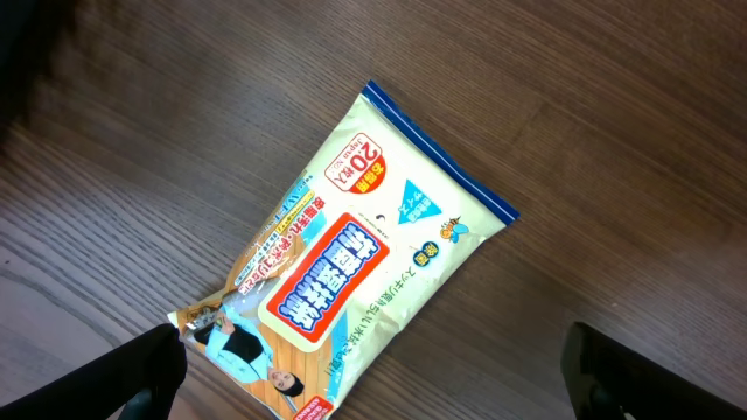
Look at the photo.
### What's the z-distance of the packet located at (x=382, y=217) from the camera?
25.5 centimeters

### How far must I translate sideways so my jaws align with the packet located at (x=382, y=217)?
0.6 centimeters to the right

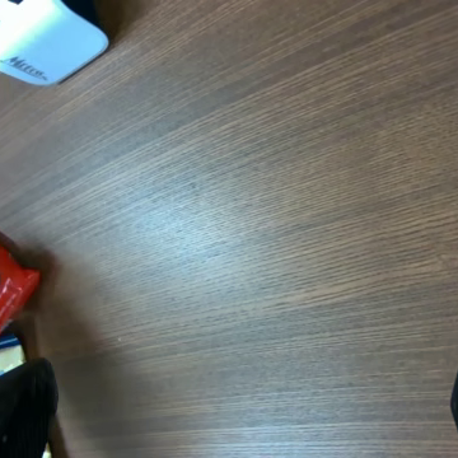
### What's the z-distance of the white scanner located at (x=36, y=37) from the camera?
29.6 centimeters

### How far must I translate sideways so my jaws align with the white scanner located at (x=36, y=37)?
15.9 centimeters to the left

